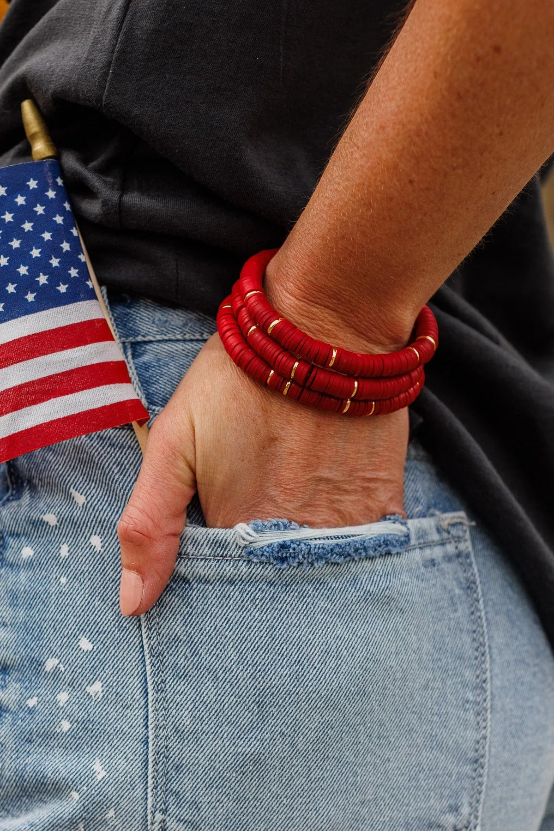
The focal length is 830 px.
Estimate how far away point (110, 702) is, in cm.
26.4
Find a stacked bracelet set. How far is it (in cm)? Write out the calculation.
Pixel: (317, 357)
Opposite edges: (218, 317), (418, 392)
Span in pixels = sqrt((418 - 218)^2 + (392 - 317)^2) = 214 px
True span ≈ 7.2 cm
Depth = focal length * true span / span in pixels = 830 * 7.2 / 214 = 27.9 cm
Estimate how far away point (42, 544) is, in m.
0.28
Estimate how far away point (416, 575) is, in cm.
29.8
